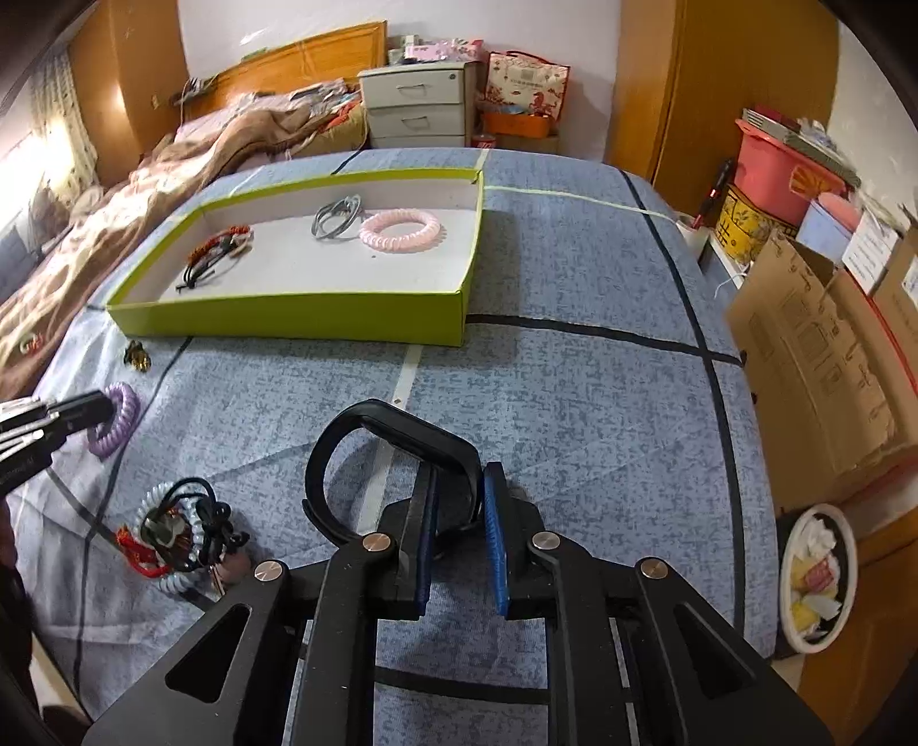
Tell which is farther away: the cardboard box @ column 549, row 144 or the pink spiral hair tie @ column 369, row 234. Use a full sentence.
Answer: Between the pink spiral hair tie @ column 369, row 234 and the cardboard box @ column 549, row 144, the one that lies farther from the camera is the cardboard box.
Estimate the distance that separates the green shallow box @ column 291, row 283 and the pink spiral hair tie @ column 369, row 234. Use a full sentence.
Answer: Measured in 3D, the distance from the green shallow box @ column 291, row 283 to the pink spiral hair tie @ column 369, row 234 is 6.1 cm.
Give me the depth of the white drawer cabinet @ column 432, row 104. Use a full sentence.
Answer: The distance between the lens and the white drawer cabinet @ column 432, row 104 is 98.1 cm.
